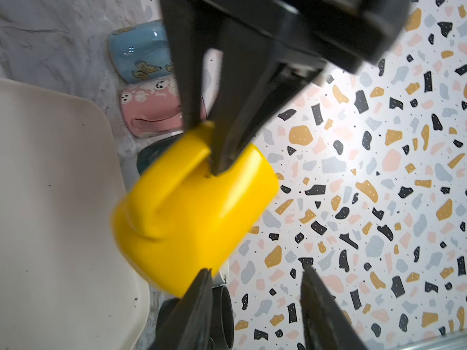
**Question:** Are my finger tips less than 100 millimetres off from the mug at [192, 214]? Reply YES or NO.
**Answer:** YES

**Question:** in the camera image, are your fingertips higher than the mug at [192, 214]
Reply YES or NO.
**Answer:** NO

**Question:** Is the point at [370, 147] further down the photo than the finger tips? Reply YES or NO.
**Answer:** NO

